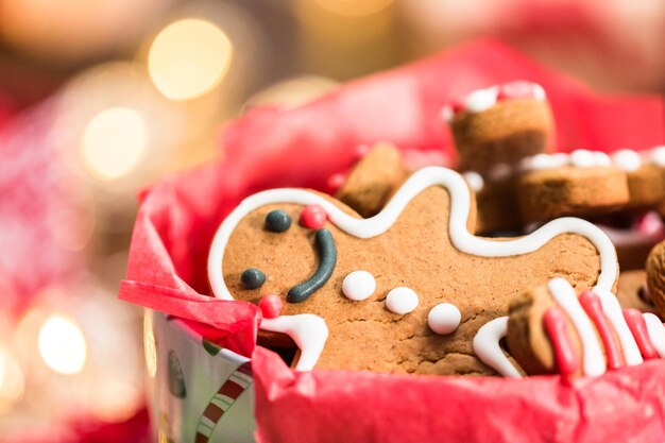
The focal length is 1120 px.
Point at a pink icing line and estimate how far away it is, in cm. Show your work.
Position in the image: (601, 327)
Edges: (585, 291), (618, 367)
Span in pixels = √((618 - 585)² + (367 - 291)²) = 83 px
Actual span ≈ 1.7 cm
Depth = focal length · actual span / span in pixels = 1120 · 1.7 / 83 = 22.9 cm
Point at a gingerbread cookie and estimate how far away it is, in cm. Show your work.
Position in the image: (396, 275)
Edges: (208, 272), (613, 282)
Span in pixels = √((613 - 208)² + (282 - 272)²) = 405 px
Actual span ≈ 9.5 cm
Depth = focal length · actual span / span in pixels = 1120 · 9.5 / 405 = 26.3 cm
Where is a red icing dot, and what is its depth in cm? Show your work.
Position in the image: (516, 90)
Edges: (497, 94), (534, 88)
Span in pixels = √((534 - 497)² + (94 - 88)²) = 37 px
Actual span ≈ 1.0 cm
Depth = focal length · actual span / span in pixels = 1120 · 1.0 / 37 = 30.3 cm
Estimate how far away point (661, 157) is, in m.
0.30
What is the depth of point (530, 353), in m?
0.23
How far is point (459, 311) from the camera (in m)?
0.25
